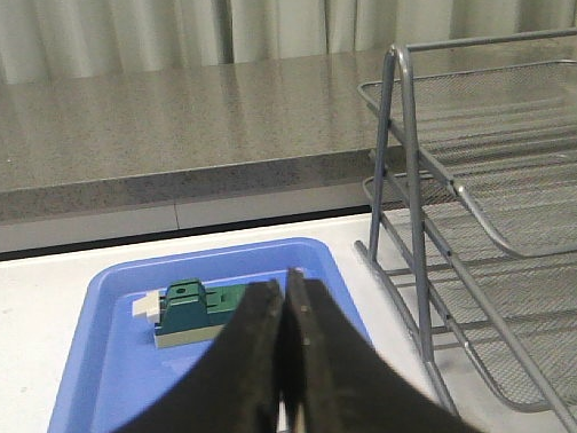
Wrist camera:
(1) Checking: how far is point [52, 214] from my camera right now?
[a] 70.4 centimetres
[b] 141.9 centimetres
[c] 100.0 centimetres
Solution: a
(2) Find the depth of point [160, 180].
[a] 48.8 centimetres
[b] 23.5 centimetres
[c] 33.9 centimetres
[d] 70.2 centimetres
Solution: d
(3) how far is point [160, 180] from point [294, 285] in real life
[a] 61.6 centimetres
[b] 42.2 centimetres
Solution: a
(4) Tell me the distance from the camera to point [394, 121].
[a] 34.8 centimetres
[b] 16.6 centimetres
[c] 50.4 centimetres
[d] 24.0 centimetres
Solution: c
(5) Who's closer to the camera, point [294, 285] or point [317, 162]?
[a] point [317, 162]
[b] point [294, 285]
Solution: b
(6) Report the depth value at point [275, 272].
[a] 131.9 centimetres
[b] 64.9 centimetres
Solution: b
